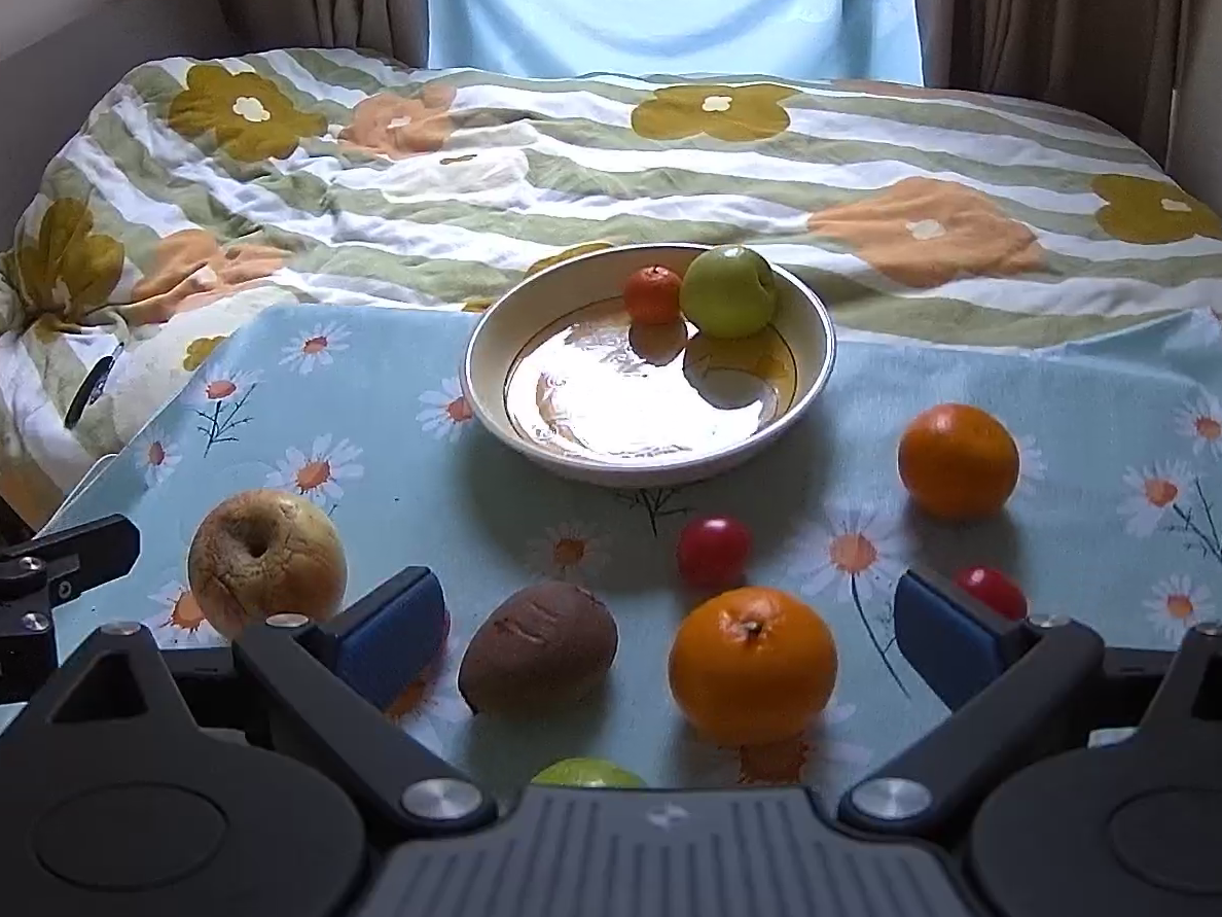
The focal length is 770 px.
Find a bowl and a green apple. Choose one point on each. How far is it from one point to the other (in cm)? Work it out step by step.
Bowl: pixel (612, 400), depth ≈ 41.3 cm
Green apple: pixel (726, 293), depth ≈ 42.0 cm
Difference across the image ≈ 8.6 cm
Depth difference = 42.0 - 41.3 = 0.7 cm
Total distance = √(difference across the image² + depth difference²) = √(8.6² + 0.7²) = 8.6 cm
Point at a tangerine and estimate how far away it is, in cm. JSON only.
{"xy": [755, 656], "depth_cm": 24.8}
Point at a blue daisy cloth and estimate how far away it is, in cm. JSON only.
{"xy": [1155, 512], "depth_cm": 32.9}
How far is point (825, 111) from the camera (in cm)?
113.7
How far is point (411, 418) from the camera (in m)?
0.425
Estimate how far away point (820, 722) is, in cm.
27.1
